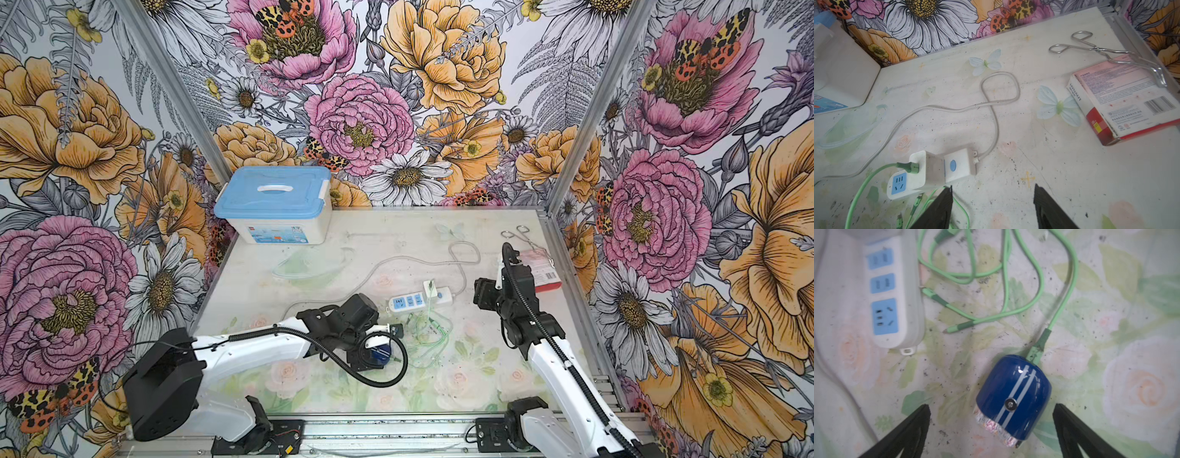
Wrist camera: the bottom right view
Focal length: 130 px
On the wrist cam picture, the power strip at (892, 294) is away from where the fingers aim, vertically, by 6.7 centimetres up.
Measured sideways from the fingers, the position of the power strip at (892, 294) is 10.2 centimetres to the left.
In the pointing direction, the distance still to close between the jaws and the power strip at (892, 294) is 7.4 centimetres.
